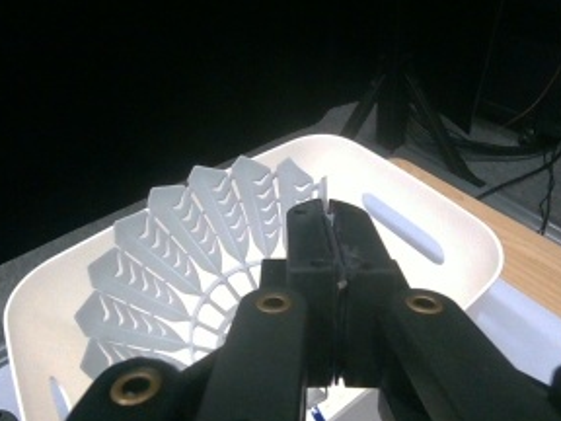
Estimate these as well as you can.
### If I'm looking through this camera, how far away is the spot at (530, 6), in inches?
45.3 in

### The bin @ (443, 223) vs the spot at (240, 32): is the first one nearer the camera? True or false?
true

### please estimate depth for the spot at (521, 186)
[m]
1.399 m

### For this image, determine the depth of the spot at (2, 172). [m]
1.099 m

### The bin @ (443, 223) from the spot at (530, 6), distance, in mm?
1190 mm

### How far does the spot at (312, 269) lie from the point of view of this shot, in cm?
8.1 cm

